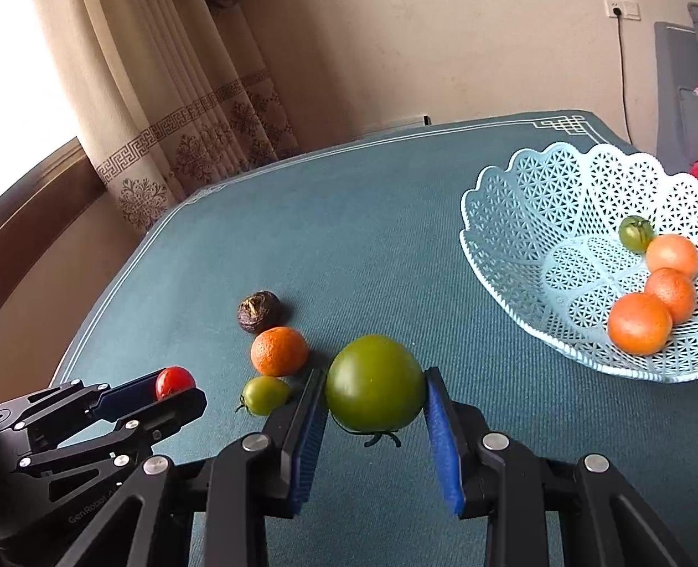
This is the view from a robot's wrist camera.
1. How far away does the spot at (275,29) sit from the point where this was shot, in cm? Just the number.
110.2
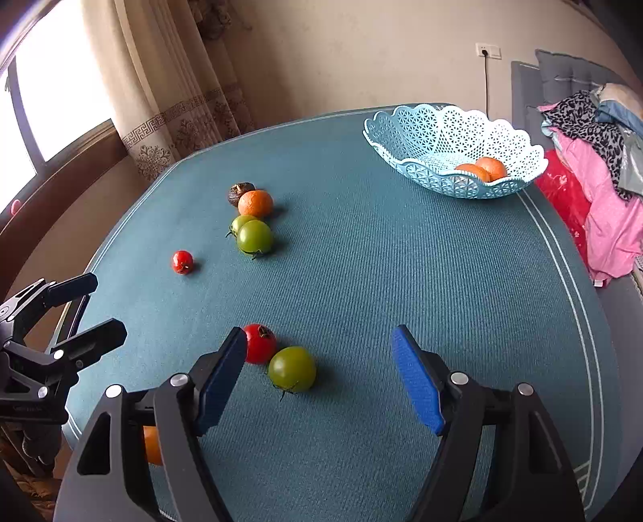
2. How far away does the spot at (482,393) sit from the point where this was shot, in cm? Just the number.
6.0
